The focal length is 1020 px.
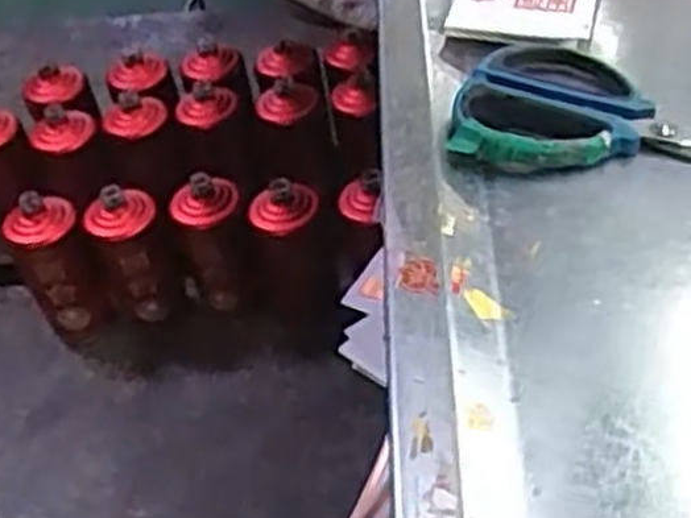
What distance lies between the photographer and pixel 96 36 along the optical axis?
185.2cm

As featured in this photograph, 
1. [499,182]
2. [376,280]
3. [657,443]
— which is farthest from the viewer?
[376,280]

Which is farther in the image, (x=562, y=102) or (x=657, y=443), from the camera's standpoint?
(x=562, y=102)

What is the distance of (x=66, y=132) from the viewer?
1.320 meters

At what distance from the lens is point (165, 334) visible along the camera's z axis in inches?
48.46

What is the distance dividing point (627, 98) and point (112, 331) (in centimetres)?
88.4

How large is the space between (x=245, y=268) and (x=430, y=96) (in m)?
0.739

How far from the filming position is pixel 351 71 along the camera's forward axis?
4.246 ft

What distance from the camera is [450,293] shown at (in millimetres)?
407

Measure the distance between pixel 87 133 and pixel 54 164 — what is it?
61 millimetres

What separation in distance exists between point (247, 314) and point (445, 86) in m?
0.739

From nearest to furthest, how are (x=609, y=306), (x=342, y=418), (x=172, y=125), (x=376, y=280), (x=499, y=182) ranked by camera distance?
(x=609, y=306)
(x=499, y=182)
(x=376, y=280)
(x=342, y=418)
(x=172, y=125)

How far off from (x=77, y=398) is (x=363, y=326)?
0.576 meters

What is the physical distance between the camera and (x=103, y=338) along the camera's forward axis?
4.095 ft

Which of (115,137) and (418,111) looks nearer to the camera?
(418,111)

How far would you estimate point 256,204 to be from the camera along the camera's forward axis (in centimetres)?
114.1

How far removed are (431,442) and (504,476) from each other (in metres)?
0.028

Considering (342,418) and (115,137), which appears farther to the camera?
(115,137)

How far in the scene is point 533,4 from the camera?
55.7 centimetres

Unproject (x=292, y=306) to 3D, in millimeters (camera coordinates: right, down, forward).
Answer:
(-60, 56, 1200)

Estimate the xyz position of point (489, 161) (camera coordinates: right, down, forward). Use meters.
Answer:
(0.066, -0.044, 0.466)

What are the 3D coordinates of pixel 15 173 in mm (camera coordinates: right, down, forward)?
(-423, -108, 1373)

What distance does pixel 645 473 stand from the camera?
0.338 m
